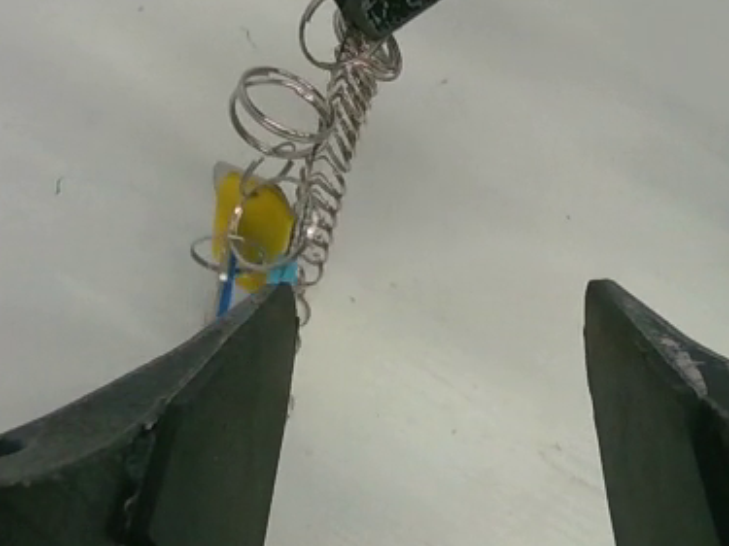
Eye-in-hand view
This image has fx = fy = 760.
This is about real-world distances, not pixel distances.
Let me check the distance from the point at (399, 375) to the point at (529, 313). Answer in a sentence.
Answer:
My estimate is 7.2 centimetres.
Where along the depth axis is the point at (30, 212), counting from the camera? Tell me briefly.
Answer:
Around 33.1 centimetres.
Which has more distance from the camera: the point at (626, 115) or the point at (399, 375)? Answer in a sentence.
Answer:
The point at (626, 115) is the farther one.
